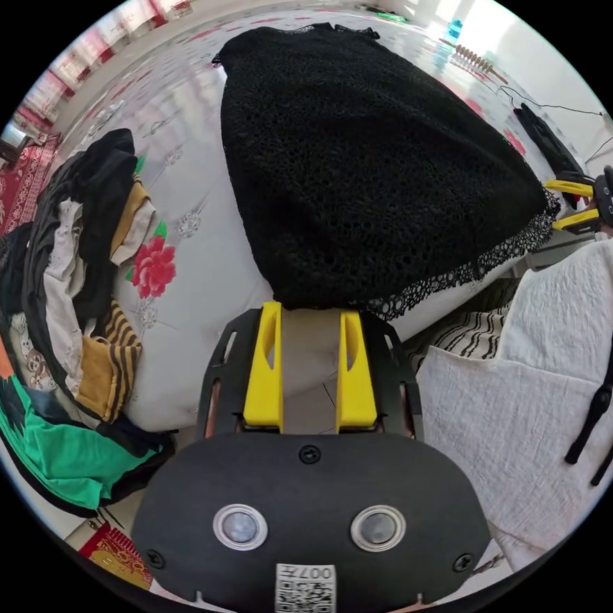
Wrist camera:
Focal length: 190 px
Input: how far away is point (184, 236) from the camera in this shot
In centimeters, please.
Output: 19.1 centimeters or so.
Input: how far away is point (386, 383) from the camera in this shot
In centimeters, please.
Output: 7.3 centimeters or so.
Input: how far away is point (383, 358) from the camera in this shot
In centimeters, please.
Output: 8.4 centimeters or so.
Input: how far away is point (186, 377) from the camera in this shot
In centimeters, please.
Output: 18.9 centimeters or so.
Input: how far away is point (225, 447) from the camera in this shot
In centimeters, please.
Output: 4.7 centimeters or so.
